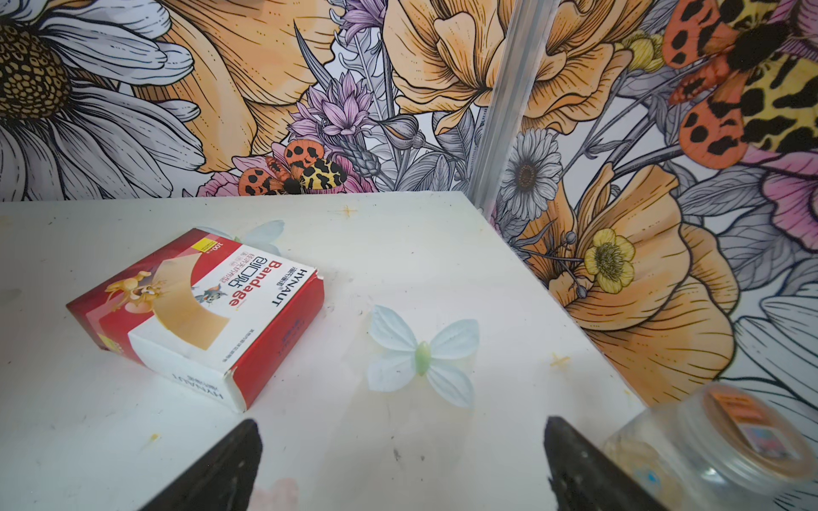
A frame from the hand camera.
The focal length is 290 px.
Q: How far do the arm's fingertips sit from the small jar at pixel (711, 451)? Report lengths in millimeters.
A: It measures 138 mm.
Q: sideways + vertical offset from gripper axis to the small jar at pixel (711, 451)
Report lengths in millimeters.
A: In the tool frame, pointing the fingers straight at the small jar at pixel (711, 451) calls for a shift of 133 mm to the right and 33 mm down.
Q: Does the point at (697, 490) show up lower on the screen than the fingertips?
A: Yes.
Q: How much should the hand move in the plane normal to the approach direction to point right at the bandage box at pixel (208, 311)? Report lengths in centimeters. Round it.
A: Go 14 cm to the left and 3 cm down.
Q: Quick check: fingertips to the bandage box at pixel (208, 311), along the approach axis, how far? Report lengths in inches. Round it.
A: 4 in more.
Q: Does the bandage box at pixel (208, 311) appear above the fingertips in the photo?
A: Yes.
